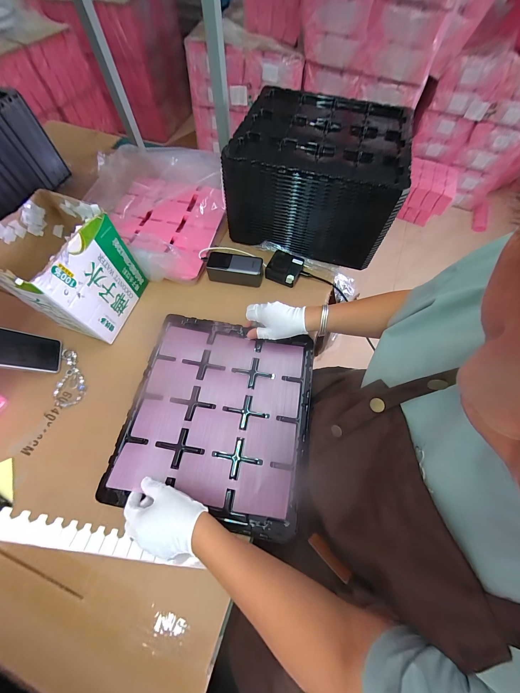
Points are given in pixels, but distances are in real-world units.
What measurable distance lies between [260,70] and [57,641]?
7.826 ft

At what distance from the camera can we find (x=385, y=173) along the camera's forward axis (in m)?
0.508

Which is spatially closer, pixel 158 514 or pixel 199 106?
pixel 158 514

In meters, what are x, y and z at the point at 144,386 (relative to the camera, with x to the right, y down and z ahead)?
(-0.231, 0.079, 0.496)

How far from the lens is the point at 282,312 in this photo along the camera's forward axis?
49.8cm

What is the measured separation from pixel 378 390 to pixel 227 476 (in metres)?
0.290

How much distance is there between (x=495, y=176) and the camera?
1845 millimetres

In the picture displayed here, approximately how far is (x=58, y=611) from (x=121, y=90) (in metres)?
1.139

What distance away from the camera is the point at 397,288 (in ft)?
7.082

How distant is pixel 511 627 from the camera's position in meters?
0.156

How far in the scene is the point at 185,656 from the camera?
34.3 cm

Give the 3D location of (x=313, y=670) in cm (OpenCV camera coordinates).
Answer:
(5.5, 33.1, 25.4)

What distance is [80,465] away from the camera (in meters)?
0.437

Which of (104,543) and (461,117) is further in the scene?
(461,117)

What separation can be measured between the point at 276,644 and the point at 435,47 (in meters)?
2.271

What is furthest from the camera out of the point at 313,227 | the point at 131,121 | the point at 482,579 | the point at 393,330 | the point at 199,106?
the point at 199,106

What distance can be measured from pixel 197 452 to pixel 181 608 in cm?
21.2

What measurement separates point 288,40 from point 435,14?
84.0cm

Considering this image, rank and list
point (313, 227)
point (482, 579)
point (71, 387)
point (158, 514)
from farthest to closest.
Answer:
1. point (313, 227)
2. point (71, 387)
3. point (158, 514)
4. point (482, 579)

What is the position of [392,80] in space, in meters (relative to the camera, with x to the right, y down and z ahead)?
(0.749, -1.508, 1.407)

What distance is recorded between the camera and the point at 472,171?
178.8cm

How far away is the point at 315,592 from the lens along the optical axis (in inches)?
12.02

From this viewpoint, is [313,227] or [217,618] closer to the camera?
[217,618]
